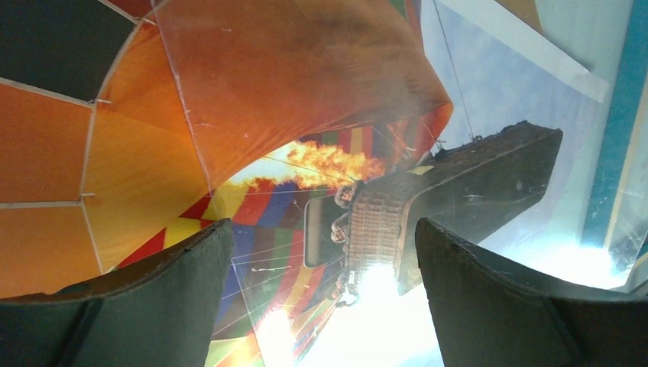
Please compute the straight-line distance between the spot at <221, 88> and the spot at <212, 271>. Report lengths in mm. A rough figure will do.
73 mm
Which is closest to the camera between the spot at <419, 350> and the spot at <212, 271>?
the spot at <212, 271>
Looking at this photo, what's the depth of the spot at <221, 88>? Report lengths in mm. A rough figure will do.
135 mm
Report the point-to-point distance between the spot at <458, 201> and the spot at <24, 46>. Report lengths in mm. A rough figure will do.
231 mm
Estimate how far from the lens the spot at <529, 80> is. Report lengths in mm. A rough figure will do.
224 mm
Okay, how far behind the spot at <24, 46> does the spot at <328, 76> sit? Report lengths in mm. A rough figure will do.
51 mm
